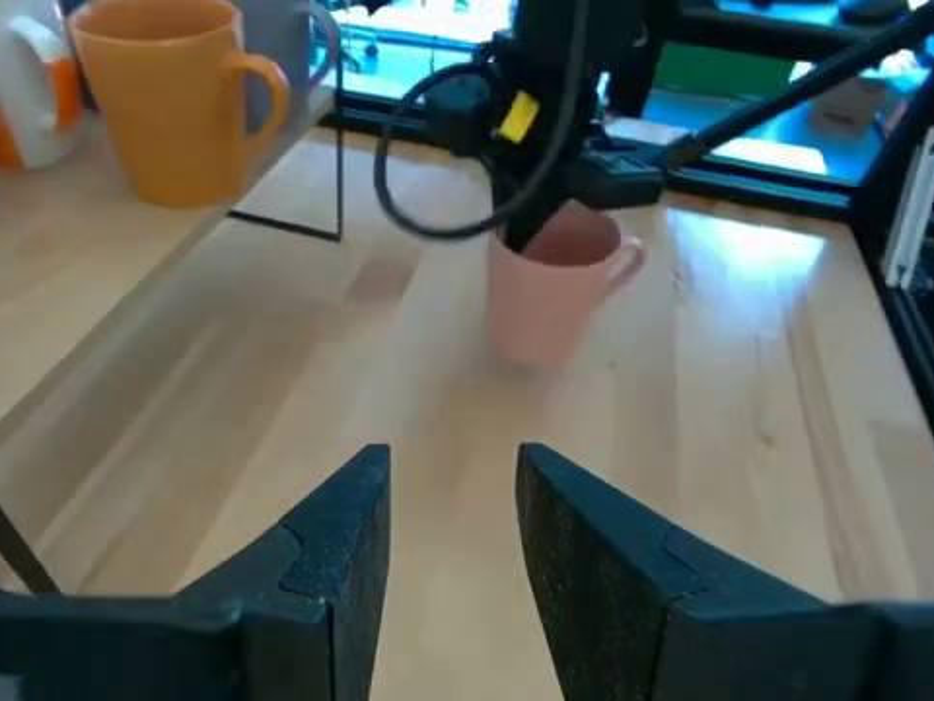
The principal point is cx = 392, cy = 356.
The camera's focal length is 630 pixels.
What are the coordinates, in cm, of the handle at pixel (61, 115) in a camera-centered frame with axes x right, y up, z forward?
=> [-19.5, 14.2, 36.7]
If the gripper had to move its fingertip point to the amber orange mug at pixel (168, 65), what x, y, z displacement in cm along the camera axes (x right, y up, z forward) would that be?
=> [-12.3, 16.6, 20.6]
